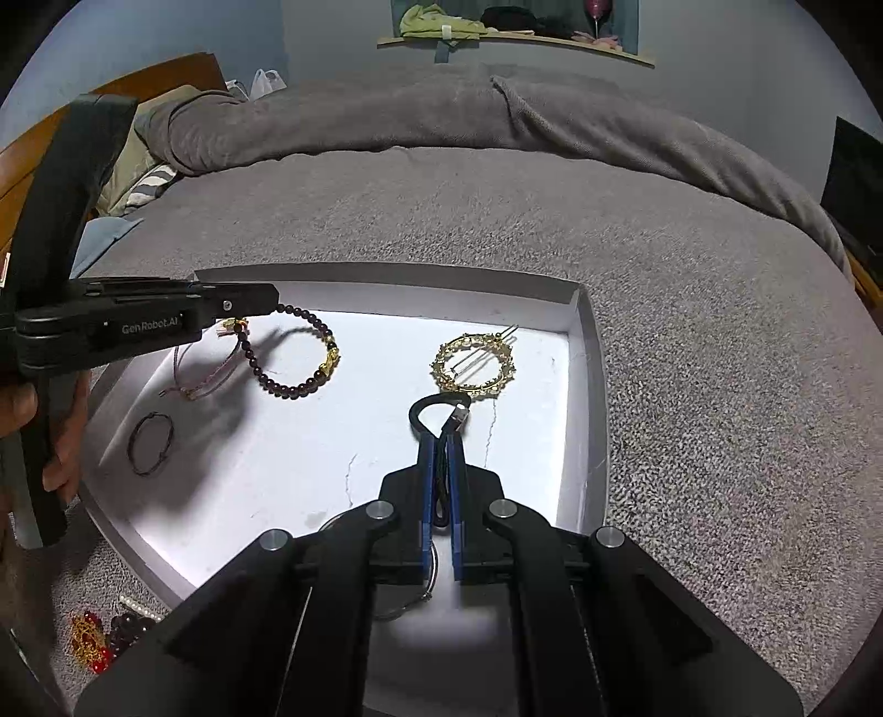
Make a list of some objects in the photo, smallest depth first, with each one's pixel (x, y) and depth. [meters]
1. white shallow box: [244, 461]; 0.146 m
2. gold hair clip: [496, 344]; 0.175 m
3. grey blanket: [509, 107]; 0.423 m

